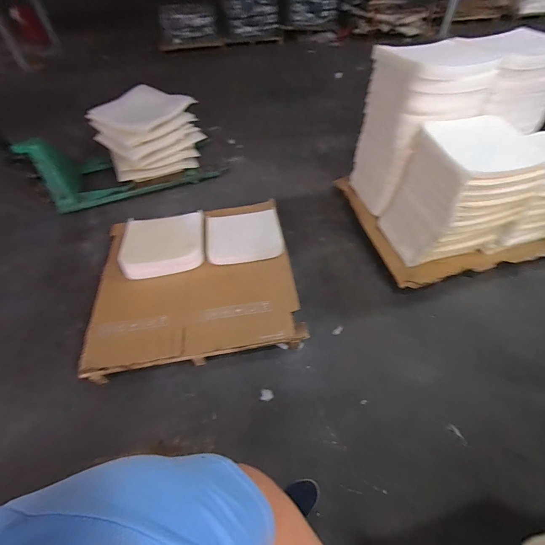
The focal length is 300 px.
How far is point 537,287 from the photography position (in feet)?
5.54

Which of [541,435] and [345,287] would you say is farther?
[345,287]

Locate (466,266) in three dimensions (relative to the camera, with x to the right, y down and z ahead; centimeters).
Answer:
(112.4, -3.5, 171.8)

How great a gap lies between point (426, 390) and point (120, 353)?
1.51 metres

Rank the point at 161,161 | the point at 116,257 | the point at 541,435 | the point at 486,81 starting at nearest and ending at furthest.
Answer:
the point at 541,435, the point at 486,81, the point at 116,257, the point at 161,161

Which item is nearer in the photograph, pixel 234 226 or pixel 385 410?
pixel 385 410

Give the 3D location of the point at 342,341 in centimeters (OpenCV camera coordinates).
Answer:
(36.9, 36.5, 156.5)

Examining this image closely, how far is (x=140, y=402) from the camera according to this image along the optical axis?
1389 millimetres

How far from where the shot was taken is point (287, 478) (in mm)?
1216

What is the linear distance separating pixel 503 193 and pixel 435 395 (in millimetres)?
992

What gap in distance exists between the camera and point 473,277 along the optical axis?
5.743 feet

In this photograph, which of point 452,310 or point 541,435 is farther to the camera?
point 452,310

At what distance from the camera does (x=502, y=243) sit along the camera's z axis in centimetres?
170.7

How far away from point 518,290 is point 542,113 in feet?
3.19

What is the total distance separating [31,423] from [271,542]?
150.6cm

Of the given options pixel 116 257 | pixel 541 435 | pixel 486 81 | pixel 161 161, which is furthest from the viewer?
pixel 161 161

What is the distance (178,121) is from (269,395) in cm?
213.1

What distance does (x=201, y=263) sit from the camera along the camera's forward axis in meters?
1.79

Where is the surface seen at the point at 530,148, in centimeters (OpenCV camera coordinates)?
(129.8, -62.4, 149.5)

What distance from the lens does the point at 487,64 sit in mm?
1397

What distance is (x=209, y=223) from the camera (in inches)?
75.29

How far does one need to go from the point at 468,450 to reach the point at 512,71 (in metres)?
1.73

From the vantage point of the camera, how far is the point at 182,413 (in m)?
1.37
